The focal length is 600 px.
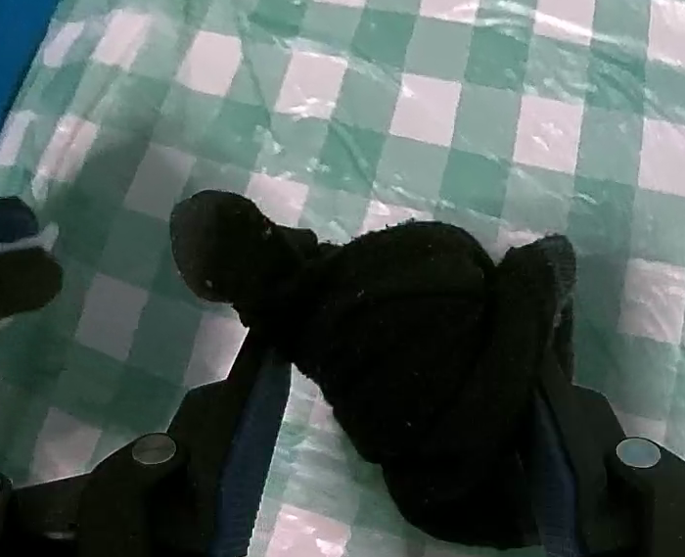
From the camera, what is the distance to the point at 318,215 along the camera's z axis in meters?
0.272

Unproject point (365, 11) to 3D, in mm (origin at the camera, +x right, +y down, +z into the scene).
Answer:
(10, -137, 290)

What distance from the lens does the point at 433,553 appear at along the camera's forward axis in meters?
0.218

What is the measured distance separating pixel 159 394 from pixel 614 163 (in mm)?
229

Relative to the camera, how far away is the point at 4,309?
5.18 inches

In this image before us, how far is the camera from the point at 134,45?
29.7 centimetres

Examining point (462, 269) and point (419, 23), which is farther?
point (419, 23)

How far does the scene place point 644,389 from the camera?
22.7 centimetres

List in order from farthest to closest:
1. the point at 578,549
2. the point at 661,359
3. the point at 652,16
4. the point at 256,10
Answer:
1. the point at 256,10
2. the point at 652,16
3. the point at 661,359
4. the point at 578,549

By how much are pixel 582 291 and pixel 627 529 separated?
190 mm

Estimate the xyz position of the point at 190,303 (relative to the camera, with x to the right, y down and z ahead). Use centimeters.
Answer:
(-6.9, 1.3, 26.8)

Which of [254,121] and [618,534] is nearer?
[618,534]

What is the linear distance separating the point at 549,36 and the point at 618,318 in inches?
5.57

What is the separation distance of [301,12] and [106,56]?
0.361ft

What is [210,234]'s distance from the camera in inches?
4.28

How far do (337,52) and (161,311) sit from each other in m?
0.153

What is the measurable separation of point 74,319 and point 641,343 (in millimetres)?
255

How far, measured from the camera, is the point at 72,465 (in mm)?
249

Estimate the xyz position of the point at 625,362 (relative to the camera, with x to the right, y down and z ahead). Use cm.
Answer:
(11.7, 3.8, 23.2)

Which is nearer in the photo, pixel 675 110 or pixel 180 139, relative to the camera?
pixel 675 110

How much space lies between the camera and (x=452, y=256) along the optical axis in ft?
0.314

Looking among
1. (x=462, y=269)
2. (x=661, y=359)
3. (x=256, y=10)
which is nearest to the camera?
(x=462, y=269)

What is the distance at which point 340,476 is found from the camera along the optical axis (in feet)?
0.776
